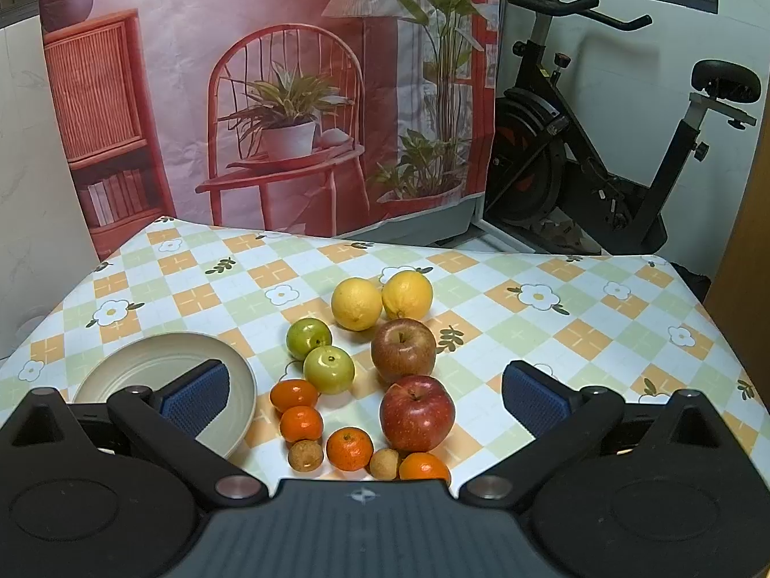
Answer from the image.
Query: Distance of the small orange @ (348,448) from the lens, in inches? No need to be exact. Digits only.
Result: 12
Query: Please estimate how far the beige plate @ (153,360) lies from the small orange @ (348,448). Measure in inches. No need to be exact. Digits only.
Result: 10
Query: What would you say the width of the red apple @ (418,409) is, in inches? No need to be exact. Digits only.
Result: 2
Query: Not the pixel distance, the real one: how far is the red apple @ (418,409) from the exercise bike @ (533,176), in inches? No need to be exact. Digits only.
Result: 51
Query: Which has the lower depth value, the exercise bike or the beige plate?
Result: beige plate
